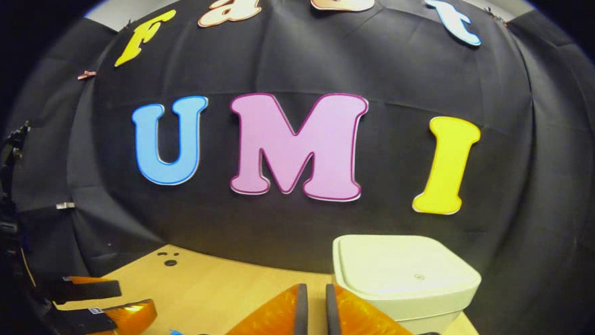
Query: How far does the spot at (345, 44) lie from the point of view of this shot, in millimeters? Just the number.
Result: 481
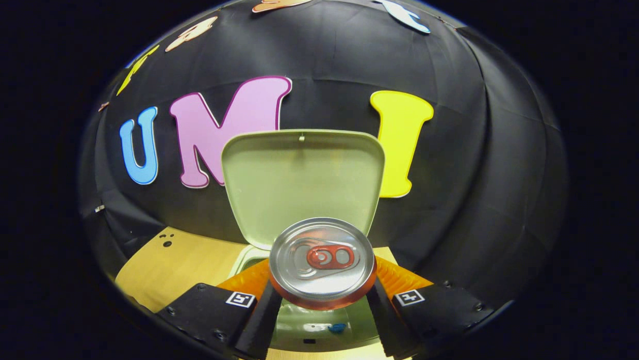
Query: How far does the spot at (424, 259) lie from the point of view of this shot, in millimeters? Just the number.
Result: 545
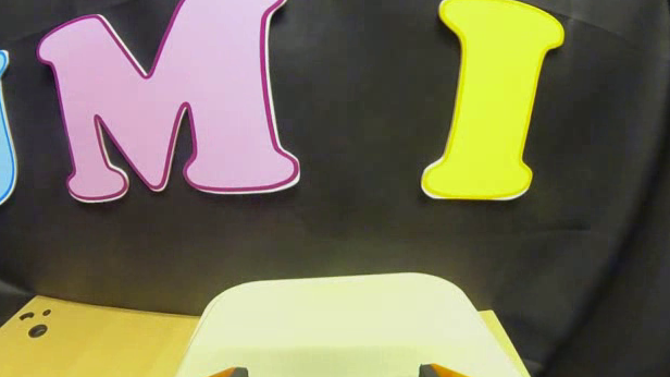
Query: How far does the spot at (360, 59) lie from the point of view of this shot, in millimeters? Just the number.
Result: 367
